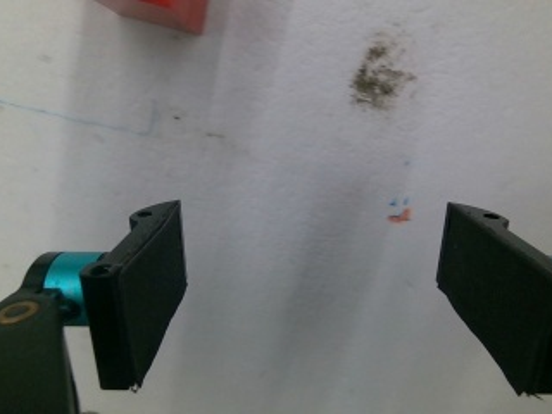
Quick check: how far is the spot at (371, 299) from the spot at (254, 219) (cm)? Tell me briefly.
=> Approximately 6 centimetres.
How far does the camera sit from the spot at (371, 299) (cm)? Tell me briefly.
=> Estimated at 16 centimetres.
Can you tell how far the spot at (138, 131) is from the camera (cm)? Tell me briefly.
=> 14 centimetres, roughly.
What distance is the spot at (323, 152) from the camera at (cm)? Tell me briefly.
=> The depth is 14 centimetres.
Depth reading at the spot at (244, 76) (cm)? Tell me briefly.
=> 14 centimetres.
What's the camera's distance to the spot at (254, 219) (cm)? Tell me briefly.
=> The spot at (254, 219) sits about 15 centimetres away.
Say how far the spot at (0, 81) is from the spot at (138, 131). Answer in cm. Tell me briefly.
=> Roughly 5 centimetres.
